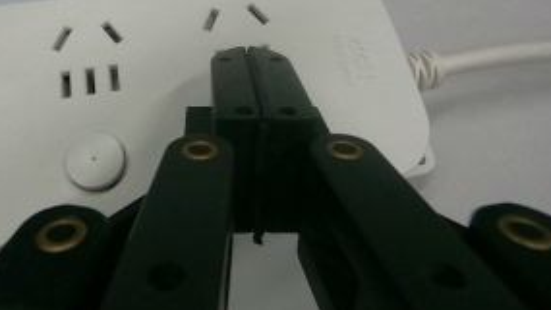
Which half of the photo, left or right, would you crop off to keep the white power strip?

right

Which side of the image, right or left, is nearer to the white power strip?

left

